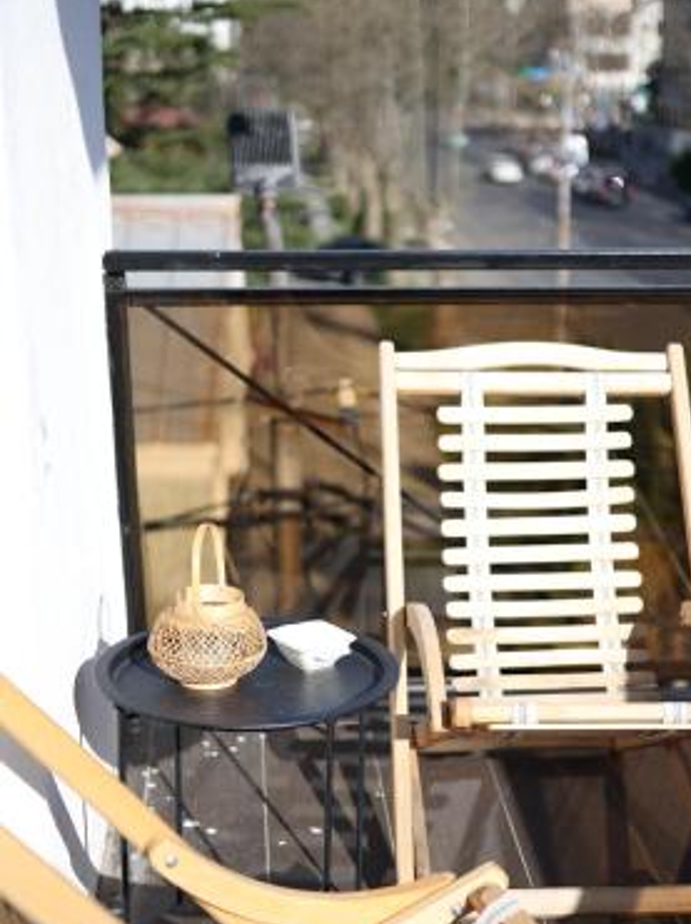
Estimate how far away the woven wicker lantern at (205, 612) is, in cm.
256.4
